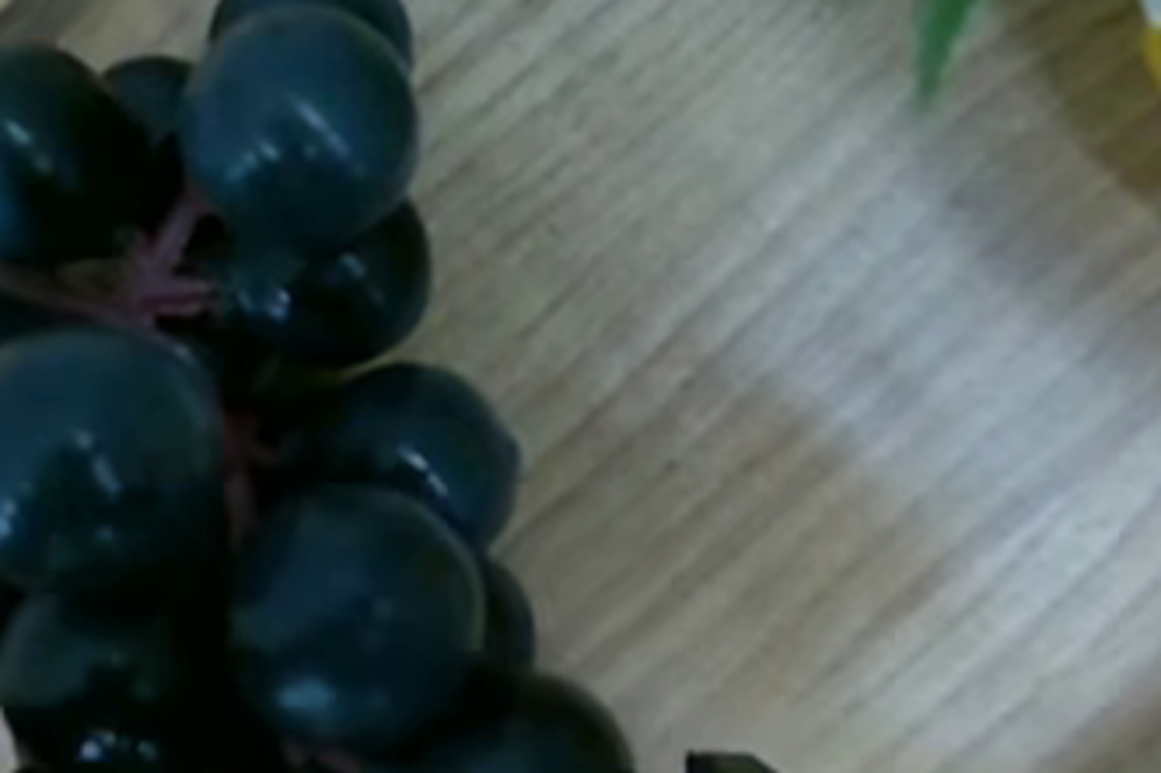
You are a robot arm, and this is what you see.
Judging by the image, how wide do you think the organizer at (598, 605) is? This photo doesn't show any organizer.
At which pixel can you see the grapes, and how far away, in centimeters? (243, 641), 10.4 cm
